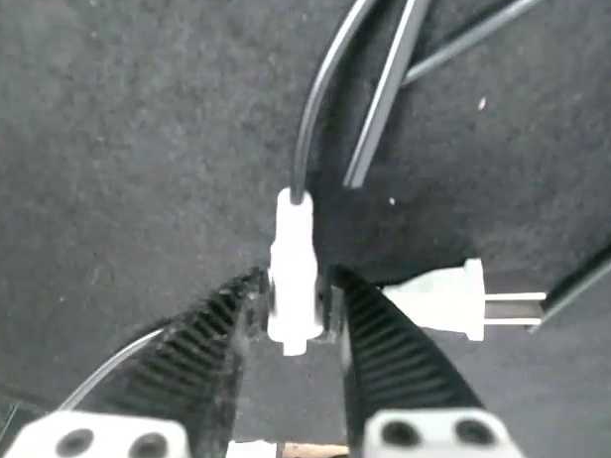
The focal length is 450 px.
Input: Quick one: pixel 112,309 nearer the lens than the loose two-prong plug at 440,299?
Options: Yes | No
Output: No
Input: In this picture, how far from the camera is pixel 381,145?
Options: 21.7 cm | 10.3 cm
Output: 10.3 cm
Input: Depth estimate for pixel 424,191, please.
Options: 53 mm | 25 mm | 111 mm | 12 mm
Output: 111 mm
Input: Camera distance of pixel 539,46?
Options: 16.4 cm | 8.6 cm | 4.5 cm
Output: 8.6 cm
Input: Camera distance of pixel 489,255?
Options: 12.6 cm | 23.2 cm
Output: 12.6 cm
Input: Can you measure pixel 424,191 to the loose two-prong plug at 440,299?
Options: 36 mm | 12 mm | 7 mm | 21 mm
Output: 36 mm
